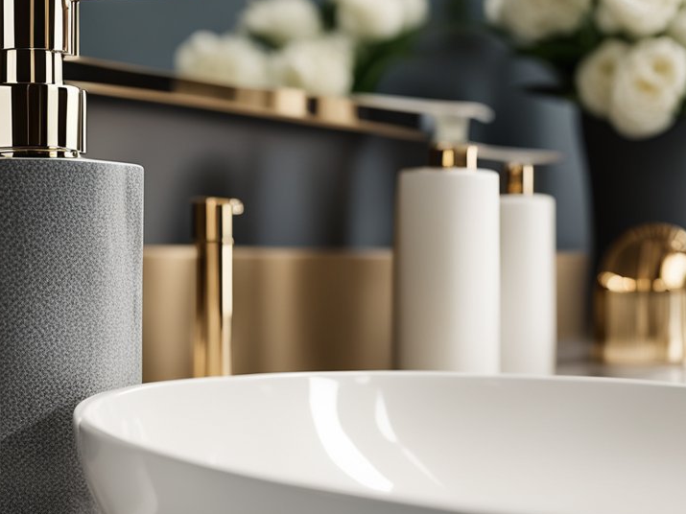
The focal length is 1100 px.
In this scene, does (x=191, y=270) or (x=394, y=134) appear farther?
(x=394, y=134)

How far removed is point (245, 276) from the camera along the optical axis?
750mm

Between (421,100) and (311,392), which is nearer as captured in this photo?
(311,392)

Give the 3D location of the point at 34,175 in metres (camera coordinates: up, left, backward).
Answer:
(0.03, 0.11, -0.39)

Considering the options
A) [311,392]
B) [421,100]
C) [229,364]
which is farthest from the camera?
[421,100]

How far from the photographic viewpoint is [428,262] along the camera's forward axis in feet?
2.33

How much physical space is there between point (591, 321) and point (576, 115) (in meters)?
0.25

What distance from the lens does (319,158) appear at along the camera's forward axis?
87cm

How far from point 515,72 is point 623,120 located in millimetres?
200

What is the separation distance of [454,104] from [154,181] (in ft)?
1.29

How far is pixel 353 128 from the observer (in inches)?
35.5

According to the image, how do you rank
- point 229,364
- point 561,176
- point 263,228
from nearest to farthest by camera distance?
point 229,364
point 263,228
point 561,176

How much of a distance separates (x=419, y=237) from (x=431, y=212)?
18 mm

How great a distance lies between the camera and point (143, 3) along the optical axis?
0.75 metres

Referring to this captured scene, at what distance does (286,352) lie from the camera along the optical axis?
787 millimetres

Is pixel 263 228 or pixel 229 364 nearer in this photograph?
pixel 229 364

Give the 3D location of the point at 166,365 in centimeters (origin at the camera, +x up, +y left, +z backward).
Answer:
(-7, 11, -69)

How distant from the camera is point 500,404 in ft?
1.56

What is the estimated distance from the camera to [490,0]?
1.12 meters

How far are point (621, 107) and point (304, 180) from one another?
0.34 metres

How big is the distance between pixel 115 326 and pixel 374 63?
58cm

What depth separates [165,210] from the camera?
731mm

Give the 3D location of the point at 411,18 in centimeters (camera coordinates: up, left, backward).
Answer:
(22, -6, -102)
